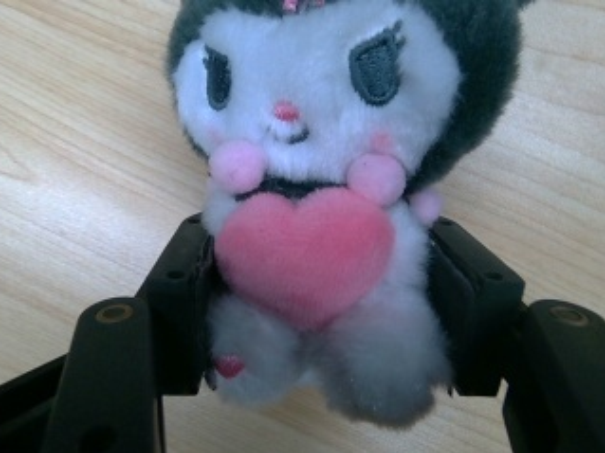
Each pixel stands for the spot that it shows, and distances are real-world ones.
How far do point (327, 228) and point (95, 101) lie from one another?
10.5cm

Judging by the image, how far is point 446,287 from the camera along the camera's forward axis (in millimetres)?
82

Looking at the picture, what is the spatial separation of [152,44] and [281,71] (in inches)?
3.21

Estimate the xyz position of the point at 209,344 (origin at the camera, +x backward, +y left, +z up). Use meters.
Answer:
(-0.078, 0.018, -0.023)

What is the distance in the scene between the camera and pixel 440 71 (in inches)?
2.81

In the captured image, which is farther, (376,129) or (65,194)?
(65,194)

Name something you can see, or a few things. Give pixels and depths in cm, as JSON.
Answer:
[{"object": "small plush toy", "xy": [308, 190], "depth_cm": 7.9}]

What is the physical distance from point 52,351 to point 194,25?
0.409 ft

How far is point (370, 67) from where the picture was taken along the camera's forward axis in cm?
7.1

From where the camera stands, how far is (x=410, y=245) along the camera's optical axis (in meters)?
0.08

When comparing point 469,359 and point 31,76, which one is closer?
point 469,359

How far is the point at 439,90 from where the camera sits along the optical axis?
72 millimetres

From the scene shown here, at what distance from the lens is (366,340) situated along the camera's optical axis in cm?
7.2

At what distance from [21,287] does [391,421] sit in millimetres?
133

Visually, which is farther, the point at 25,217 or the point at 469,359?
the point at 25,217

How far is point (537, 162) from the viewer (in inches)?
5.48

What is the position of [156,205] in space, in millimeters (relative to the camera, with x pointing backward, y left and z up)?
(-137, 50, 7)

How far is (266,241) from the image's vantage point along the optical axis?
2.87 inches
